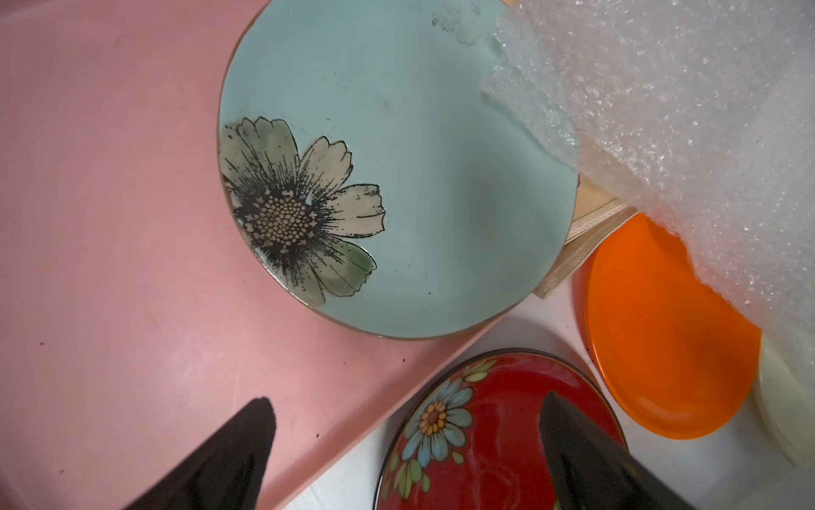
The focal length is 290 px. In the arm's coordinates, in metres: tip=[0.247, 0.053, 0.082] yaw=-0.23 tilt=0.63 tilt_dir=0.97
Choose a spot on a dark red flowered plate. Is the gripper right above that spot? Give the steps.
Dark red flowered plate: pixel (465, 457)
Spot straight below the gripper: (374, 360)
Error right in the image: about 0.054 m
Error up in the image: about -0.055 m
Image right, in the arm's axes = (cos(yaw), sin(yaw)) = (cos(-0.23), sin(-0.23)) = (0.974, -0.228)
Image up, in the arm's axes = (-sin(yaw), cos(yaw)) = (0.228, 0.974)
Move = error right * image right + error up * image up = 0.054 * (0.974, -0.228) + (-0.055) * (0.228, 0.974) = (0.040, -0.066) m
Goal = tip + move = (0.247, 0.053) + (0.040, -0.066) = (0.287, -0.013) m
Length of the move = sqrt(0.040^2 + (-0.066)^2) = 0.077 m
Lined up (within 0.02 m)? 0.077 >= 0.02, so no
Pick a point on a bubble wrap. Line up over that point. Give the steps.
Bubble wrap: pixel (683, 83)
Spot straight below the gripper: (374, 360)
Error right in the image: about 0.159 m
Error up in the image: about 0.141 m
Image right, in the arm's axes = (cos(yaw), sin(yaw)) = (cos(-0.23), sin(-0.23)) = (0.974, -0.228)
Image up, in the arm's axes = (-sin(yaw), cos(yaw)) = (0.228, 0.974)
Move = error right * image right + error up * image up = 0.159 * (0.974, -0.228) + 0.141 * (0.228, 0.974) = (0.187, 0.101) m
Goal = tip + move = (0.247, 0.053) + (0.187, 0.101) = (0.434, 0.154) m
Length of the move = sqrt(0.187^2 + 0.101^2) = 0.213 m
Lined up to begin with (within 0.02 m)? 0.213 >= 0.02, so no
